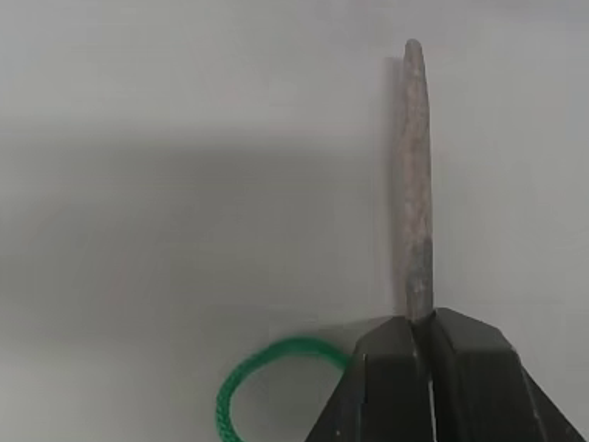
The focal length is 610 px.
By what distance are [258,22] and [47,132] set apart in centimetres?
4.0

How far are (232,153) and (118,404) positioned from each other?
1.80 inches

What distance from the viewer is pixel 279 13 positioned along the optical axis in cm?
11.2

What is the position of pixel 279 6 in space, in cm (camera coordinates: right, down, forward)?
(-0.2, -3.7, 11.2)

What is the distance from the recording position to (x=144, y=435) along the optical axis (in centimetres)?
10.1

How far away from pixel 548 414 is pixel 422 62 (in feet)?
0.219

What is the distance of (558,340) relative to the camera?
10.5cm

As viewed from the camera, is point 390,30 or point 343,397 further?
point 390,30

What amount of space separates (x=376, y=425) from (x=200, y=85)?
0.068 meters

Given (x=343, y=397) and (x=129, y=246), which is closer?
(x=343, y=397)

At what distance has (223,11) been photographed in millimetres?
112

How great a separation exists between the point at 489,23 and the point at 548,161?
1.09 inches

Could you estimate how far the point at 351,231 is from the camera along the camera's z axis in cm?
10.6

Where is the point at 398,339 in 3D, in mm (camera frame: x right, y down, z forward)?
(15, 17, 85)

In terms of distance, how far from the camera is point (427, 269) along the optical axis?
0.333 feet

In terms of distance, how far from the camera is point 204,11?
11.2 centimetres

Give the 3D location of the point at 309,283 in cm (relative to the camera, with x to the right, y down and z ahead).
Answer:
(0.3, 1.1, 10.5)

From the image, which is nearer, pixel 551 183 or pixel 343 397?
pixel 343 397

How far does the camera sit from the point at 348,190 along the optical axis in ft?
0.350

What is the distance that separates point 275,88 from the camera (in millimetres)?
110
